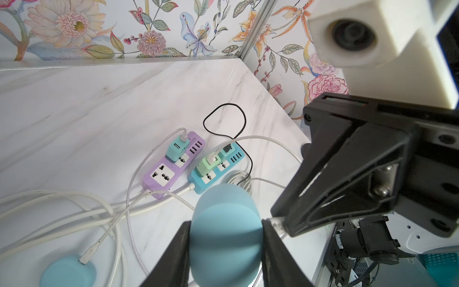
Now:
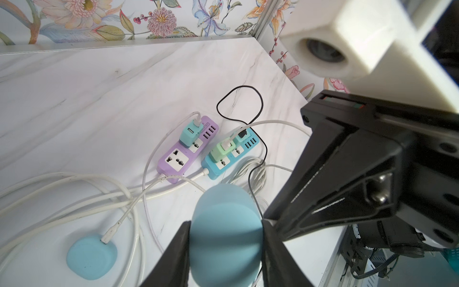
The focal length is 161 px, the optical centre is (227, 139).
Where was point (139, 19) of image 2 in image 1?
[129, 39]
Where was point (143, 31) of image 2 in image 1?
[133, 51]
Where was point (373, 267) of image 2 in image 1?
[356, 277]
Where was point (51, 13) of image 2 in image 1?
[41, 33]
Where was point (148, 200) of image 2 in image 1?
[131, 216]
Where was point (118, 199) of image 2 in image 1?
[100, 216]
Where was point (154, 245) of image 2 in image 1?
[136, 264]
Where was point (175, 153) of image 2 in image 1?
[161, 168]
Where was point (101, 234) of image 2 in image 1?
[79, 254]
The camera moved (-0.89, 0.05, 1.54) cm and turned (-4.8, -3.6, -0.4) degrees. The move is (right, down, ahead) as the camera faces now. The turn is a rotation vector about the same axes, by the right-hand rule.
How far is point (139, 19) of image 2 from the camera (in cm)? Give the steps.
Match in image 1: (129, 39)
Lens distortion: small, but non-square pixels can throw off triangulation
Estimated depth ≈ 44.1 cm
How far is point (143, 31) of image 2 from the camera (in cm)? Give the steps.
Match in image 1: (133, 51)
Lens distortion: small, but non-square pixels can throw off triangulation
Estimated depth ≈ 47.4 cm
